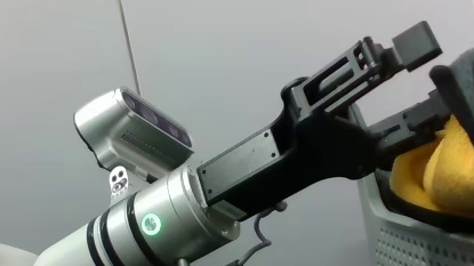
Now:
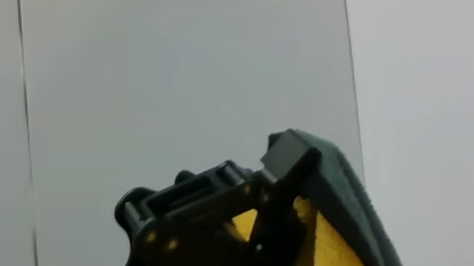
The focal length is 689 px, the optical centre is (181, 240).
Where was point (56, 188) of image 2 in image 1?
out of view
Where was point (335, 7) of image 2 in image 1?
out of view
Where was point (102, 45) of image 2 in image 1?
out of view
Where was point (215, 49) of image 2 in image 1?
out of view
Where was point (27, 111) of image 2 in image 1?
out of view
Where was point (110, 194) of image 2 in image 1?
out of view
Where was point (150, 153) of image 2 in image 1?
out of view
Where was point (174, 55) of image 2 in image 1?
out of view
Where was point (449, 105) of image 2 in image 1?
out of view
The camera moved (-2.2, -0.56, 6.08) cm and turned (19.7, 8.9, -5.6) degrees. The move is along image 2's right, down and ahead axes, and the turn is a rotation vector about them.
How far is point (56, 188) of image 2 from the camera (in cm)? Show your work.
In image 1: out of view, so can't triangulate
Depth by eye ≈ 64.8 cm
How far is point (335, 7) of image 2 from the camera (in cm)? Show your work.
In image 1: out of view, so can't triangulate
Depth by eye ≈ 75.5 cm
